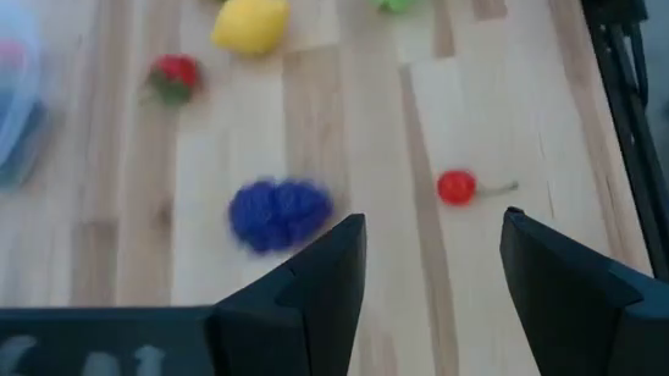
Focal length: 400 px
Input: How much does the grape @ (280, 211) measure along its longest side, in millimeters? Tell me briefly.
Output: Estimated 63 mm.
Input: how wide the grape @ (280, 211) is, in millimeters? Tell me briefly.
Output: The grape @ (280, 211): about 45 mm.
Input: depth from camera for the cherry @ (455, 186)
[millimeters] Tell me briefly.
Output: Around 252 mm.
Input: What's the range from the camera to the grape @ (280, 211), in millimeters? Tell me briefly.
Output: Maybe 240 mm.
